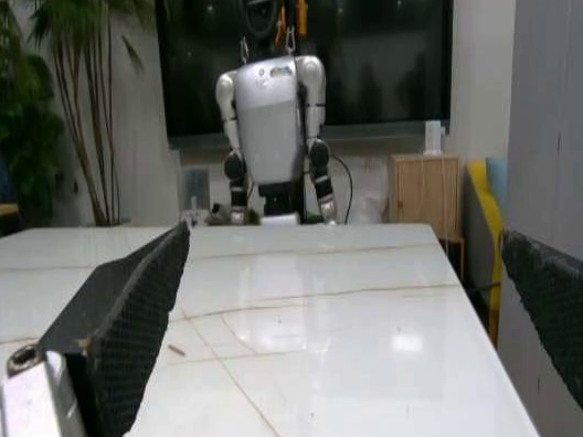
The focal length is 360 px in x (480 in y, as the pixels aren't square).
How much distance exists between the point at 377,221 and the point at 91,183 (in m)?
2.045

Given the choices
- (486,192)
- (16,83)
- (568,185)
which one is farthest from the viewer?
(16,83)

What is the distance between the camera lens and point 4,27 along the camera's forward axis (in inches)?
95.09

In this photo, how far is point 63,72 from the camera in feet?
8.202

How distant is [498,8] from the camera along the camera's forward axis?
2145 millimetres

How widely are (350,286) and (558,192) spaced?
967 millimetres

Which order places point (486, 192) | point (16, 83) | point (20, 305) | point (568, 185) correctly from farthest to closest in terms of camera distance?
point (16, 83) > point (486, 192) > point (568, 185) > point (20, 305)

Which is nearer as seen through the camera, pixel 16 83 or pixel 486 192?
pixel 486 192

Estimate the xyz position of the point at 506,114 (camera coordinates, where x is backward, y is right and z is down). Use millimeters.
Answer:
(-2204, 1355, -492)

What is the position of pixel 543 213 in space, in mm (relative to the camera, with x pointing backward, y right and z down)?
(-1242, 906, -13)

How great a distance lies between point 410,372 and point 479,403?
7.5 centimetres

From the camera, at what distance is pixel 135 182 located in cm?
290.5

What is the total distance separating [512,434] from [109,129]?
288.4 cm

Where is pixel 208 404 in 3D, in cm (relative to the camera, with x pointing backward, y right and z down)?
(-37.5, -8.7, 14.6)

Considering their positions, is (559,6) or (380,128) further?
(380,128)

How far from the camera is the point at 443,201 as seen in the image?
2.134 m

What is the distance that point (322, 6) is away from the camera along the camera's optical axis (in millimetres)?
2258

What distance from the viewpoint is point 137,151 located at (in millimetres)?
2859

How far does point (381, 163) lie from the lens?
2421 millimetres

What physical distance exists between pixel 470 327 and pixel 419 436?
0.665 ft

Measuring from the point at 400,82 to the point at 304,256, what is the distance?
1.739 metres

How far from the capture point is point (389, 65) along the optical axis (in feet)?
7.308

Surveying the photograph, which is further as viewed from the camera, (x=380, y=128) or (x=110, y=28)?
(x=110, y=28)
